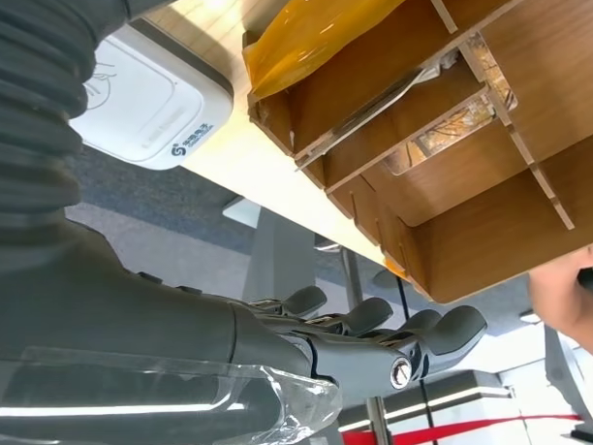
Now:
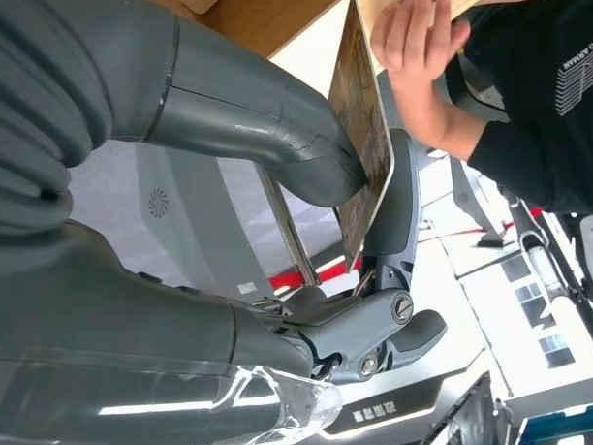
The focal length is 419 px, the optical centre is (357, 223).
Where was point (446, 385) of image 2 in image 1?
out of view
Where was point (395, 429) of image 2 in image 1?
out of view
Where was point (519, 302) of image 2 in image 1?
out of view
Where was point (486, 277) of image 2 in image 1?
out of view
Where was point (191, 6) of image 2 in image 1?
[394, 212]
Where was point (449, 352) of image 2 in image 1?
out of view
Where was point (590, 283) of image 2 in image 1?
out of view
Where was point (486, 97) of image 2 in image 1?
out of view
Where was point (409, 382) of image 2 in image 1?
out of view
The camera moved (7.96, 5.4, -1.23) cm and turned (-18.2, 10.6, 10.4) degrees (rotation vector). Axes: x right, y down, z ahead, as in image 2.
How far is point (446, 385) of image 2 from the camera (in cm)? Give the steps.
Same point in image 1: out of view, so can't triangulate
Depth: about 535.8 cm
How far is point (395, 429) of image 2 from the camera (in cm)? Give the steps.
Same point in image 1: out of view, so can't triangulate
Depth: about 558.4 cm
